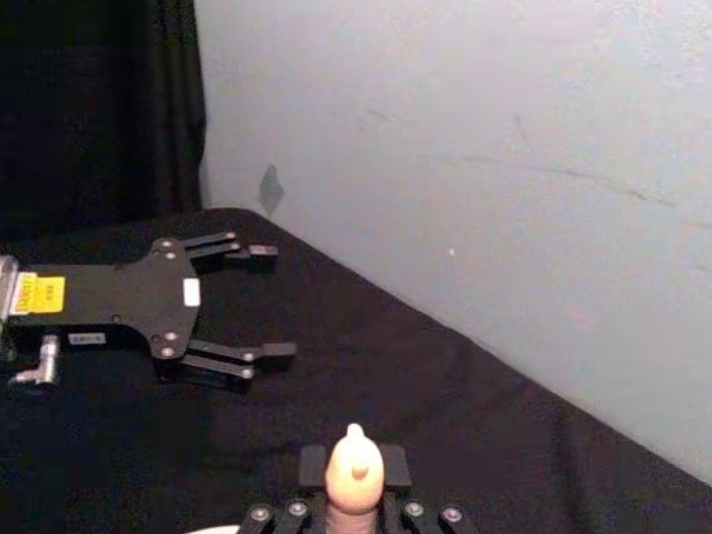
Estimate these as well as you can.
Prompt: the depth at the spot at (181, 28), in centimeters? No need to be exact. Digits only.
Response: 81

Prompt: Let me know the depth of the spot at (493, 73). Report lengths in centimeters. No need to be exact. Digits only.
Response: 44

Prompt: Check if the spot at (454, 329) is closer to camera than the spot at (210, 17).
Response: yes

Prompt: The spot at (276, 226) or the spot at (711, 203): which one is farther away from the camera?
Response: spot at (276, 226)

